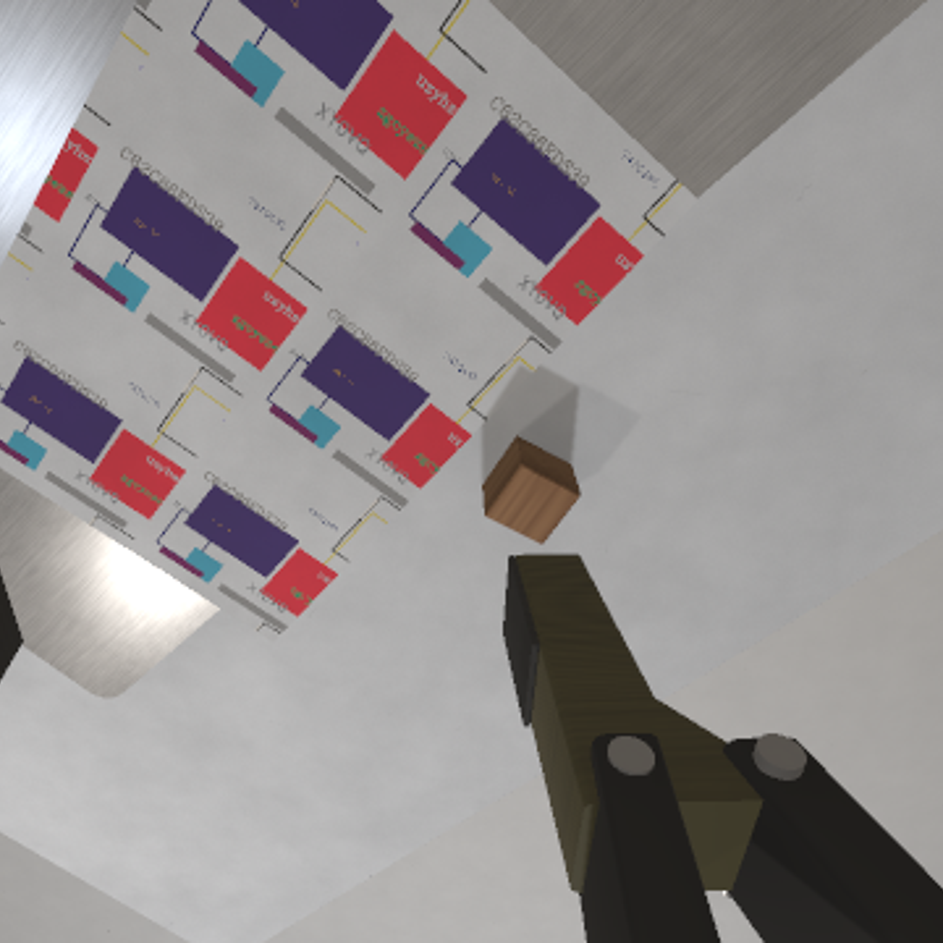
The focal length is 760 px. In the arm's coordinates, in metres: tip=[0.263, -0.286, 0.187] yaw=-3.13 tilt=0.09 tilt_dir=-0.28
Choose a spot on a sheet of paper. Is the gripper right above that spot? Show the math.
Sheet of paper: pixel (294, 278)
Where the gripper would land: (379, 263)
Offset right in the image ≈ -0.036 m
Offset up in the image ≈ -0.007 m
Image right, in the arm's axes = (cos(yaw), sin(yaw)) = (cos(-3.13), sin(-3.13)) = (-1.000, -0.012)
Image up, in the arm's axes = (-sin(yaw), cos(yaw)) = (0.012, -1.000)
Move = offset right × image right + offset up × image up = -0.036 × (-1.000, -0.012) + (-0.007) × (0.012, -1.000) = (0.036, 0.007) m
Target = tip + move = (0.263, -0.286) + (0.036, 0.007) = (0.299, -0.279) m
Length of the move = √(0.036² + 0.007²) = 0.037 m
Lined up (within 0.02 m)? 0.037 ≥ 0.02, so no
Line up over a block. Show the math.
Block: pixel (530, 491)
Where the gripper would land: (379, 263)
Offset right in the image ≈ 0.067 m
Offset up in the image ≈ -0.092 m
Image right, in the arm's axes = (cos(yaw), sin(yaw)) = (cos(-3.13), sin(-3.13)) = (-1.000, -0.012)
Image up, in the arm's axes = (-sin(yaw), cos(yaw)) = (0.012, -1.000)
Move = offset right × image right + offset up × image up = 0.067 × (-1.000, -0.012) + (-0.092) × (0.012, -1.000) = (-0.068, 0.091) m
Target = tip + move = (0.263, -0.286) + (-0.068, 0.091) = (0.195, -0.195) m
Length of the move = √((-0.068)² + 0.091²) = 0.114 m
Lined up before moving (within 0.02 m)? 0.114 ≥ 0.02, so no
